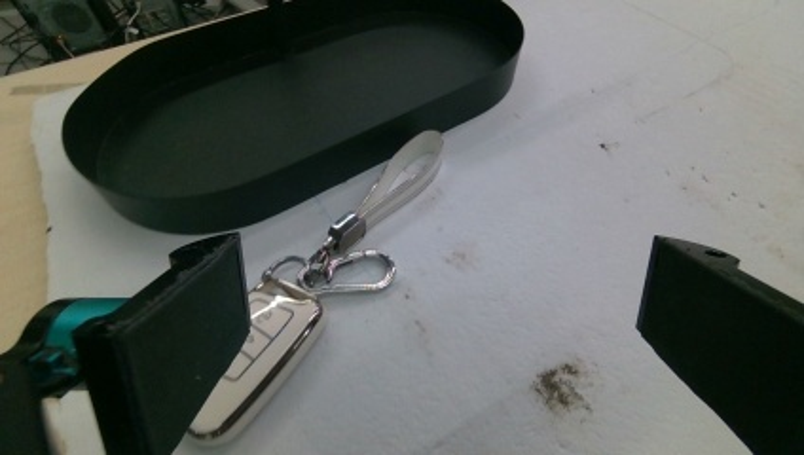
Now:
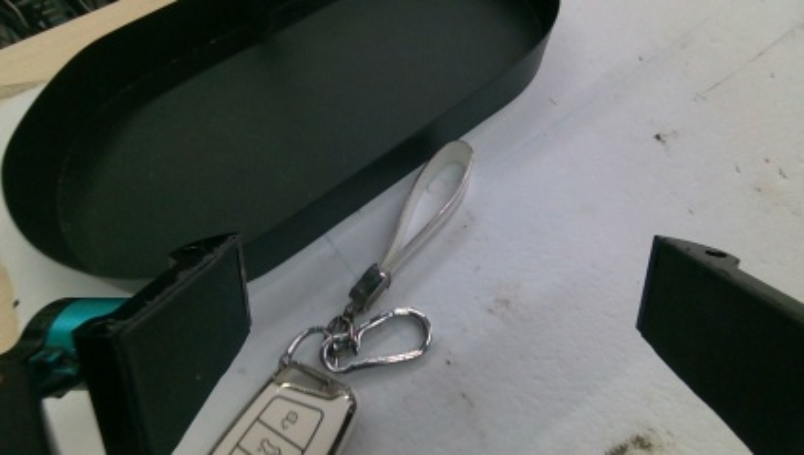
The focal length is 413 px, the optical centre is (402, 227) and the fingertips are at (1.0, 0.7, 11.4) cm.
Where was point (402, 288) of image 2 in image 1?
[375, 239]
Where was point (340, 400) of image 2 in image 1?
[309, 307]
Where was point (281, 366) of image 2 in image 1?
[264, 279]
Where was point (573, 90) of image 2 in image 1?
[535, 108]
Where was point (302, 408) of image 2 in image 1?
[276, 309]
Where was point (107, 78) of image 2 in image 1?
[151, 75]
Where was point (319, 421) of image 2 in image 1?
[289, 319]
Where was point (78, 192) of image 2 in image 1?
[115, 154]
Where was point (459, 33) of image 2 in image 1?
[445, 61]
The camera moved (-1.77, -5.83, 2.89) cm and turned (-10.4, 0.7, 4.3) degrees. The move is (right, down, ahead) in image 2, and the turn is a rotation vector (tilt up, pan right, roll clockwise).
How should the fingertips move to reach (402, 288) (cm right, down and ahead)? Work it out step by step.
Same point in image 1: (375, 239)
Lens distortion: small
Without the rotation = (375, 239) rotated by (10.4, -0.7, -4.3) degrees = (368, 166)
Shift in y = 166 - 288 = -122 px
Pixels from centre = 166 - 227 = -61 px
Depth = (focal length * move down - pixels from centre * move ahead) / shift = (413 * (-5.83) - (-61) * 2.89) / (-122) = (-2407.79 - (-176.29)) / (-122) = -2231.5 / (-122) = 18.3 cm
Right of the camera = (x - centre x) * depth / focal length = (402 - 402) * 18.3 / 413 = 0.0 cm
Down from the camera = (y - centre y) * depth / focal length = (288 - 227) * 18.3 / 413 = 2.7 cm
From the fingertips = (right, down, depth) - fingertips = (0.0, 2.7, 18.3) - (1.0, 0.7, 11.4) = (-1.0, 2.0, 6.9) cm
Between the fingers? no
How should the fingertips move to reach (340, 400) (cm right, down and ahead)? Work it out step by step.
Same point in image 1: (309, 307)
Lens distortion: small
Without the rotation = (309, 307) rotated by (10.4, -0.7, -4.3) degrees = (309, 238)
Shift in y = 238 - 400 = -162 px
Pixels from centre = 238 - 227 = 11 px
Depth = (focal length * move down - pixels from centre * move ahead) / shift = (413 * (-5.83) - 11 * 2.89) / (-162) = (-2407.79 - 31.79) / (-162) = -2439.58 / (-162) = 15.1 cm
Right of the camera = (x - centre x) * depth / focal length = (340 - 402) * 15.1 / 413 = -2.3 cm
Down from the camera = (y - centre y) * depth / focal length = (400 - 227) * 15.1 / 413 = 6.3 cm
From the fingertips = (right, down, depth) - fingertips = (-2.3, 6.3, 15.1) - (1.0, 0.7, 11.4) = (-3.3, 5.6, 3.7) cm
Between the fingers? no
